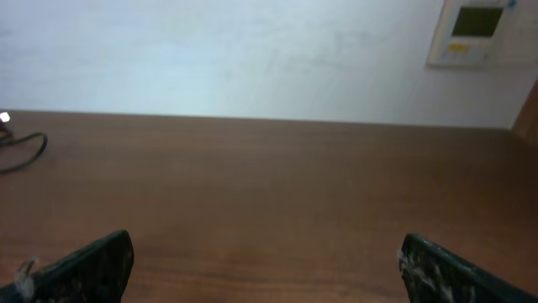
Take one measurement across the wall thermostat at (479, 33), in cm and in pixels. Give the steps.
Actual span ≈ 13.7 cm
Edge pixels: (435, 33), (507, 33)
Apparent span = 507 - 435 = 72 px
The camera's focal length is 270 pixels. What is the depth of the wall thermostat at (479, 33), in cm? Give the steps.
Distance from the camera = focal length · actual span / apparent span = 270 · 13.7 / 72 = 51.4 cm
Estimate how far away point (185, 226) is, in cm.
34.2
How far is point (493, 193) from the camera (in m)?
0.42
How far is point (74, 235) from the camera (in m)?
0.32
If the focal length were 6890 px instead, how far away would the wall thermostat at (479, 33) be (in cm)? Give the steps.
Distance from the camera = focal length · actual span / apparent span = 6890 · 13.7 / 72 = 1311.0 cm
